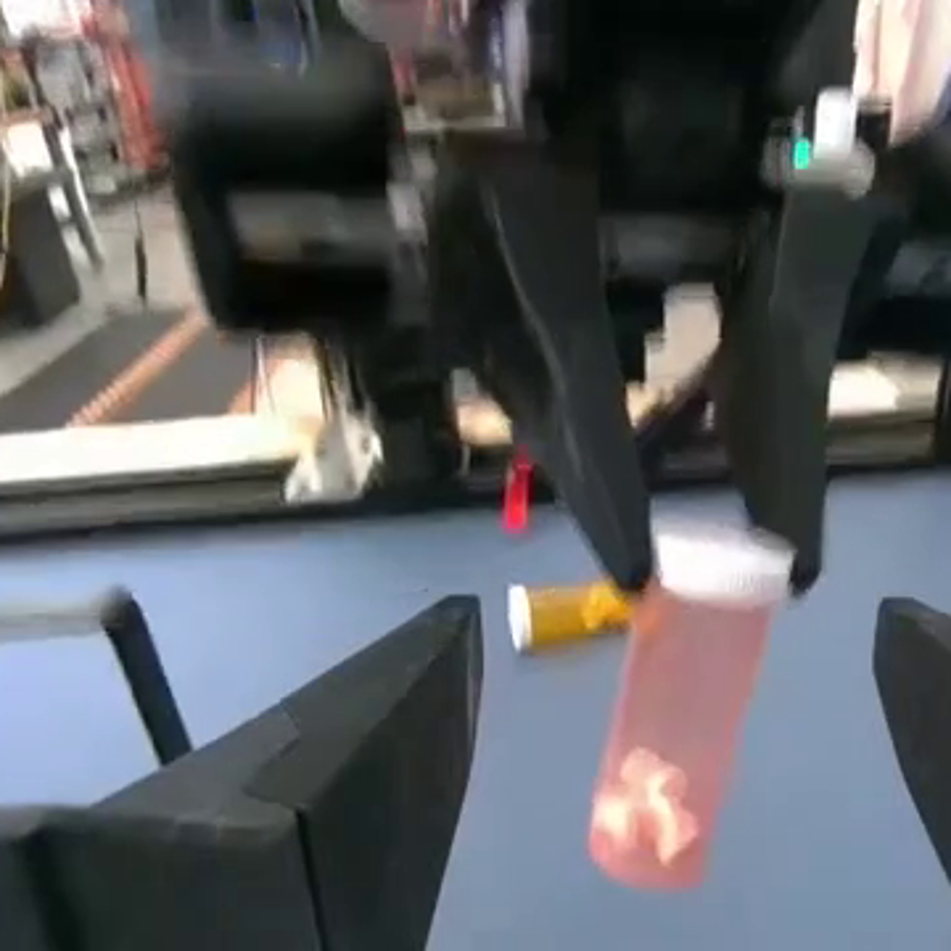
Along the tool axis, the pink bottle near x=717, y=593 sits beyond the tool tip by 2.5 cm.
